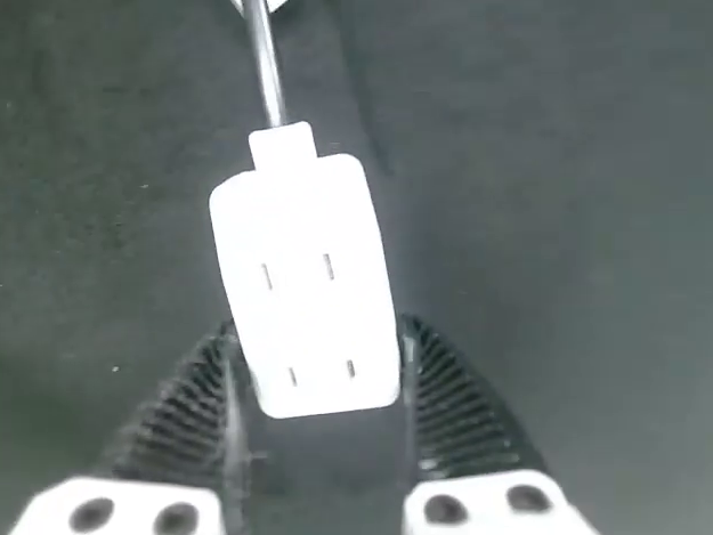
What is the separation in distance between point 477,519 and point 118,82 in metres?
0.216

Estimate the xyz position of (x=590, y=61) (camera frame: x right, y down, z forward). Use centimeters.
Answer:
(12.4, -11.0, 27.6)

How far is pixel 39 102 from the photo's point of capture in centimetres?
21.0

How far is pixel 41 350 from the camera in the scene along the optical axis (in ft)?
0.808

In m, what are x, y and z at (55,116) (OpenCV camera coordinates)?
(-0.125, -0.062, 0.214)

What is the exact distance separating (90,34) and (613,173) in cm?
28.0

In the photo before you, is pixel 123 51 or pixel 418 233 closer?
pixel 123 51

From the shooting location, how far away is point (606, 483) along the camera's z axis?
410mm

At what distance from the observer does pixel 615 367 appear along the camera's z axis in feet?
1.208

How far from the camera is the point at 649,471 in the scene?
1.381ft

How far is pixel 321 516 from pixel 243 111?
0.254 metres

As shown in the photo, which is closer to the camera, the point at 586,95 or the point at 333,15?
the point at 333,15

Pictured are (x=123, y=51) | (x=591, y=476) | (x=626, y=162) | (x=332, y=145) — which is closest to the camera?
(x=123, y=51)

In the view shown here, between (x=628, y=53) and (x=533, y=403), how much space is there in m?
0.224

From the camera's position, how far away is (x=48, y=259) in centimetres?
23.3

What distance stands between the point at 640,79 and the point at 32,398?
1.183ft

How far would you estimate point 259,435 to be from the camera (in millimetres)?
300

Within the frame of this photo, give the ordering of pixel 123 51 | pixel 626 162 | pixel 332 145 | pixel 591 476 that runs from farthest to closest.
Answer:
pixel 591 476 → pixel 626 162 → pixel 332 145 → pixel 123 51

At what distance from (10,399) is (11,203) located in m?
0.098

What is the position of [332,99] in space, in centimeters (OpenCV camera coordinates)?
(-1.1, -7.9, 24.4)

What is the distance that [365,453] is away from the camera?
329 millimetres

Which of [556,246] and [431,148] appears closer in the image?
[431,148]

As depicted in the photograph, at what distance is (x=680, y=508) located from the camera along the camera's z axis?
452 mm
